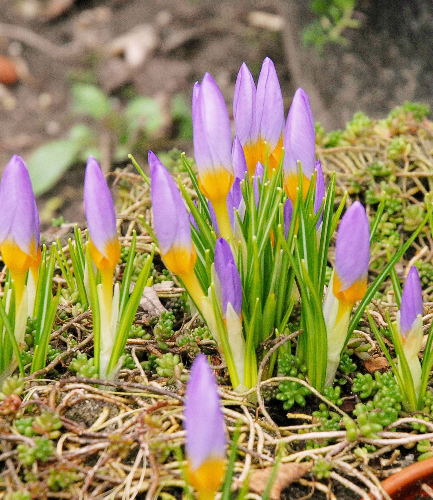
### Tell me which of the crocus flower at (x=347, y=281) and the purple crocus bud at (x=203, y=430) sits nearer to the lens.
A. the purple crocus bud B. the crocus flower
A

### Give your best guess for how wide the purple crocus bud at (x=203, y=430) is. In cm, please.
1.2 centimeters

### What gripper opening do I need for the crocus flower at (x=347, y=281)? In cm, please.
1.4 centimeters

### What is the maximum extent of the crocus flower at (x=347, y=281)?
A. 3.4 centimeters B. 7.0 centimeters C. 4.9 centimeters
B

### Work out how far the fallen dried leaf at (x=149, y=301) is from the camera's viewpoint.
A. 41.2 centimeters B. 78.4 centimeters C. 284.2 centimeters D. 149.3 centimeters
A

